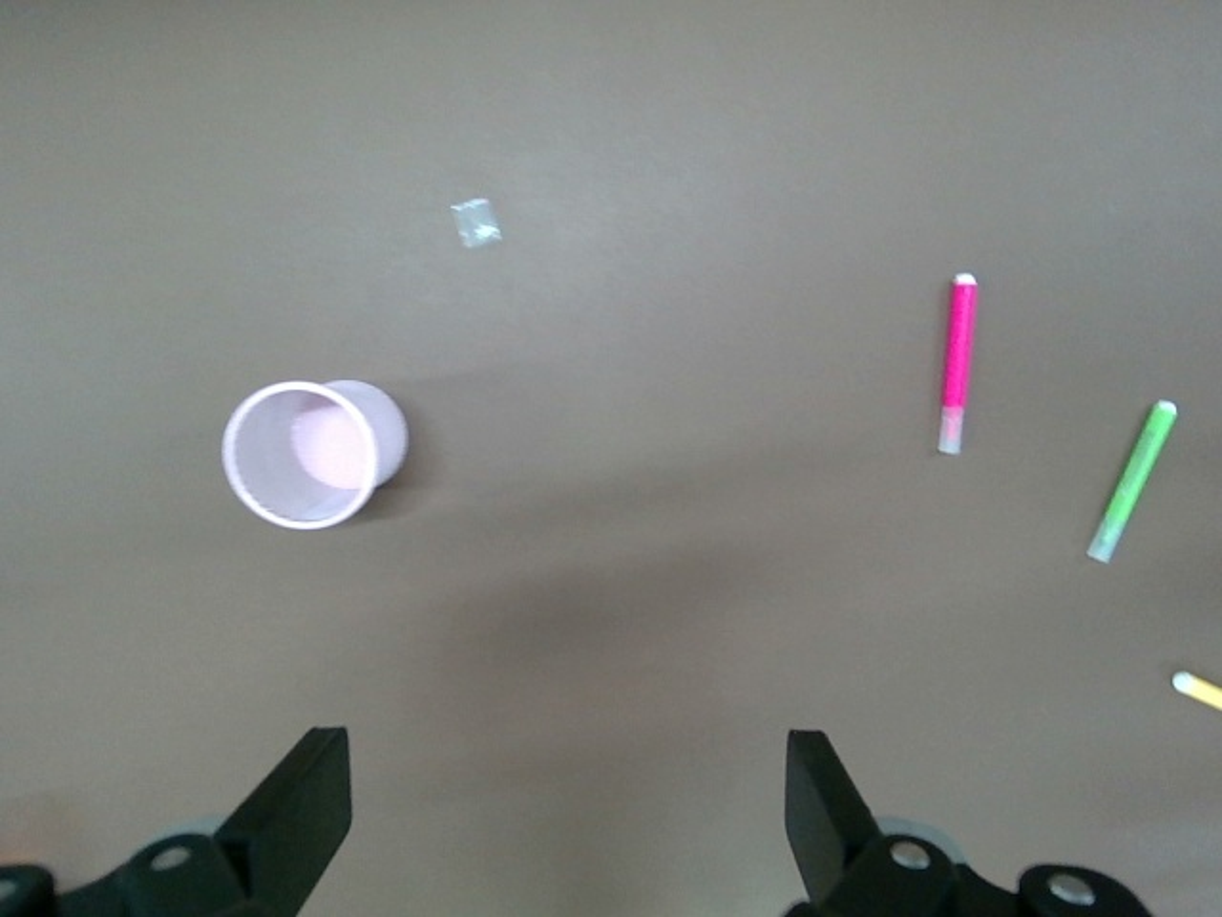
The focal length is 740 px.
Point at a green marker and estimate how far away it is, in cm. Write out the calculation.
Position in the image: (1159, 421)
Edges: (1098, 559), (1169, 402)
Apparent size = √((1169 − 1098)² + (559 − 402)²) = 172 px
Actual size ≈ 13.2 cm
Depth = focal length × actual size ÷ apparent size = 740 × 13.2 ÷ 172 = 56.8 cm
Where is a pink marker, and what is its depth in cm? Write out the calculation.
Position in the image: (961, 329)
Edges: (950, 454), (966, 273)
Apparent size = √((966 − 950)² + (454 − 273)²) = 182 px
Actual size ≈ 13.5 cm
Depth = focal length × actual size ÷ apparent size = 740 × 13.5 ÷ 182 = 54.9 cm
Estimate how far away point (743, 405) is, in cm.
55.2
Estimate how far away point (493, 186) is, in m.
0.511
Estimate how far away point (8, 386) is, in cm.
51.6
